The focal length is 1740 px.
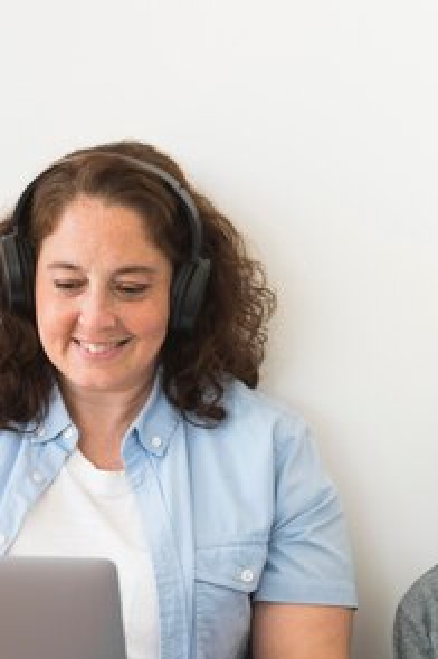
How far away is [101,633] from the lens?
1418 mm

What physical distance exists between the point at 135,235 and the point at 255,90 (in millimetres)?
251

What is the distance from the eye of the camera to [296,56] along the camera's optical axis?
192cm

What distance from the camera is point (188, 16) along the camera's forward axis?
76.0 inches

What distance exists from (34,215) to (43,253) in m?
0.04

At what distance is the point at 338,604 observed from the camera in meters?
1.84

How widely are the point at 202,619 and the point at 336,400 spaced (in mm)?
304

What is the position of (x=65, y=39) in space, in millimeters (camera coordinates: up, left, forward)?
(325, 172, 1951)

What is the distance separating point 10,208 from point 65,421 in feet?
0.89

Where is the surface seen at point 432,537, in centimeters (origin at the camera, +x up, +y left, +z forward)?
(-23, -24, 198)

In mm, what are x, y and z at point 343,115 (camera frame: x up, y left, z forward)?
(237, -137, 1921)

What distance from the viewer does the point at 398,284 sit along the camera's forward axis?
6.36ft

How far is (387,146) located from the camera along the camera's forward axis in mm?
1917

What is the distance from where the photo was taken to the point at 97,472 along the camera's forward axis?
1.86 m

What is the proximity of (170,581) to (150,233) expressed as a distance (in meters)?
0.36

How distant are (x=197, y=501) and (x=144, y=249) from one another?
0.27 meters

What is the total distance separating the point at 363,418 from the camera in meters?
1.97

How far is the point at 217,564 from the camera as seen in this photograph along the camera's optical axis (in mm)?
1827
